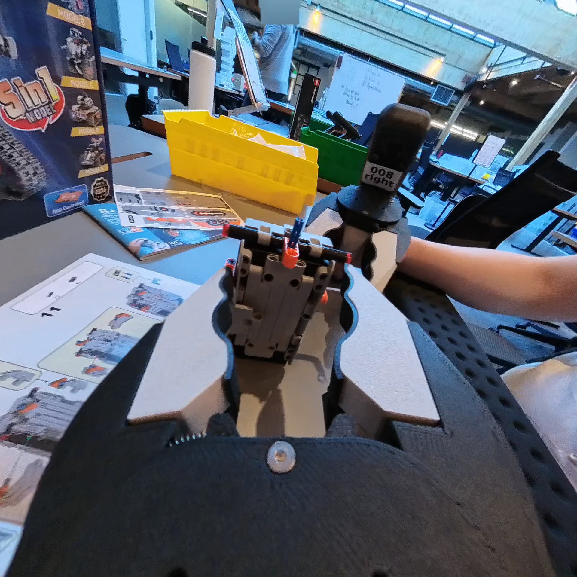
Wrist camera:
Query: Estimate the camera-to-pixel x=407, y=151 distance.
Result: 221 mm.
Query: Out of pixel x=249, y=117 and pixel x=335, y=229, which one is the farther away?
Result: Pixel x=249, y=117.
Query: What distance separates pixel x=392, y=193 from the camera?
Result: 272 mm.
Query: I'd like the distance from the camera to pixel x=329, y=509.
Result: 43 mm.
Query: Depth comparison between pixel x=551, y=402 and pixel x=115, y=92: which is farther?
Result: Pixel x=115, y=92.
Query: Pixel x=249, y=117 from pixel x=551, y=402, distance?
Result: 1778 mm.
